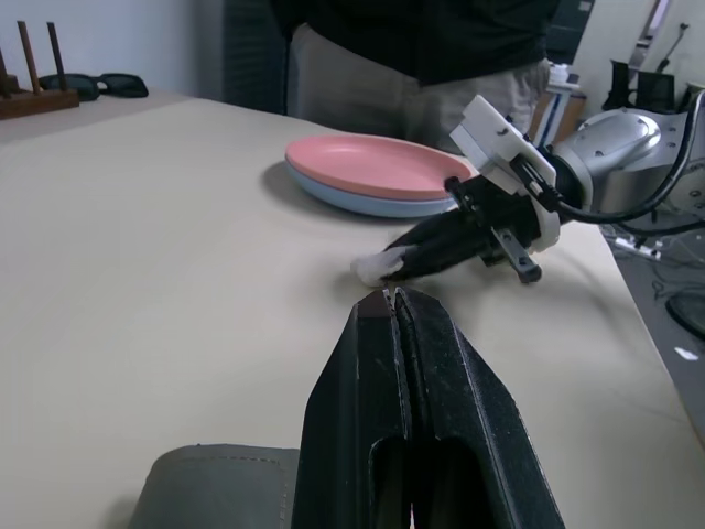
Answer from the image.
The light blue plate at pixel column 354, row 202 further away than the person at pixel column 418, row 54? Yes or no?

no

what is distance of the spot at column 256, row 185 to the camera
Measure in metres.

Maybe 0.429 metres.

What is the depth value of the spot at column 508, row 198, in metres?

Somewhere near 0.276 metres.

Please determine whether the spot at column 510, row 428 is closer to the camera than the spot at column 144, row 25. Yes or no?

yes

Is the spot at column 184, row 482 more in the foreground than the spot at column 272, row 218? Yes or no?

yes

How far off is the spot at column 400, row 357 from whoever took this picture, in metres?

Depth: 0.071 metres.

